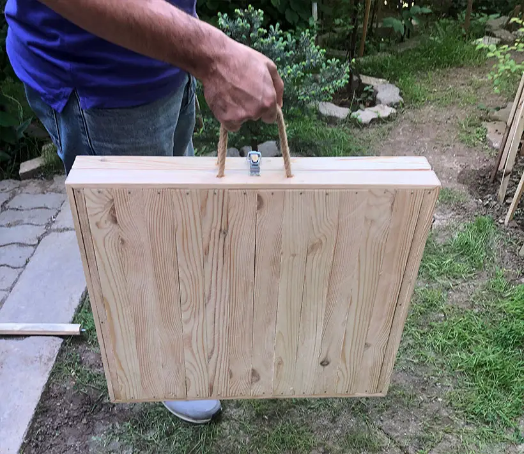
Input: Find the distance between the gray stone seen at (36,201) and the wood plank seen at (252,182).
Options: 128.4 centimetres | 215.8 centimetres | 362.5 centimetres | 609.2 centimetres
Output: 128.4 centimetres
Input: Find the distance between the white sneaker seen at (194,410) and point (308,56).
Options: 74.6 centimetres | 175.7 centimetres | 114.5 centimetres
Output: 114.5 centimetres
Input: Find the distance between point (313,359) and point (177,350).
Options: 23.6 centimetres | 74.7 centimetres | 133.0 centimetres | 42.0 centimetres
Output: 23.6 centimetres
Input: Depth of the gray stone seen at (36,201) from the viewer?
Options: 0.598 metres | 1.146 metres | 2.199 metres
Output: 2.199 metres
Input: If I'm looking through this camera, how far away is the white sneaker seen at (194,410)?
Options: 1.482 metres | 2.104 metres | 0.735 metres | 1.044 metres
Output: 1.482 metres
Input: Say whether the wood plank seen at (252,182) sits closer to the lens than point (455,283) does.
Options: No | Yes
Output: Yes
